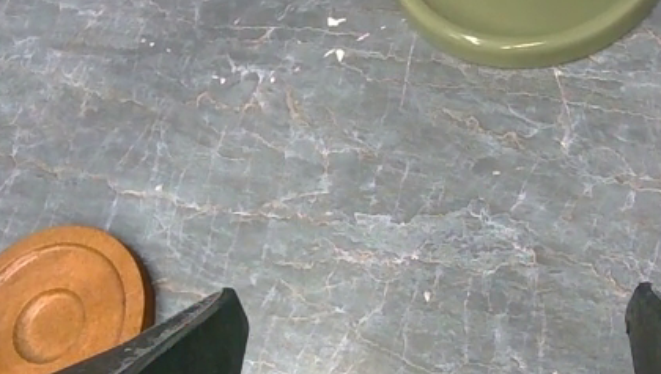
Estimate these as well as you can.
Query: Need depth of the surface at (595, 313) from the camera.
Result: Around 30 cm.
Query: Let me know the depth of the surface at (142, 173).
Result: Roughly 41 cm from the viewpoint.
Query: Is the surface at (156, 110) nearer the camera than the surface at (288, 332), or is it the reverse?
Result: The closer one is the surface at (288, 332).
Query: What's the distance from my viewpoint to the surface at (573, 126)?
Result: The depth is 35 cm.
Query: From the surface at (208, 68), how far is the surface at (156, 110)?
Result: It's about 4 cm.
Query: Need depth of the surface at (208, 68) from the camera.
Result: Estimated at 43 cm.
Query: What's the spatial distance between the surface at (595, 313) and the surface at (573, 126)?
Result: That's roughly 10 cm.
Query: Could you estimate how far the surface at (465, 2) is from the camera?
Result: Roughly 39 cm.
